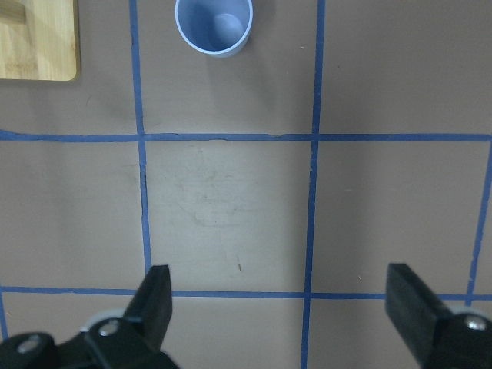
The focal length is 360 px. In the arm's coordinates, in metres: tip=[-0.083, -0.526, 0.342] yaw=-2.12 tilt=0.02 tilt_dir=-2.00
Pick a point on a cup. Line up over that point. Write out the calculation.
Cup: at (214, 27)
Spot straight below the gripper: (262, 160)
Offset right in the picture ≈ -0.061 m
Offset up in the picture ≈ 0.174 m
Picture right, in the arm's axes = (cos(yaw), sin(yaw)) = (cos(-2.12), sin(-2.12)) = (-0.522, -0.853)
Picture up, in the arm's axes = (-sin(yaw), cos(yaw)) = (0.853, -0.522)
Move = offset right × picture right + offset up × picture up = -0.061 × (-0.522, -0.853) + 0.174 × (0.853, -0.522) = (0.180, -0.039) m
New position = tip + move = (-0.083, -0.526) + (0.180, -0.039) = (0.097, -0.565) m
Length of the move = √(0.180² + (-0.039)²) = 0.184 m
Lined up already (within 0.02 m)? 0.184 ≥ 0.02, so no
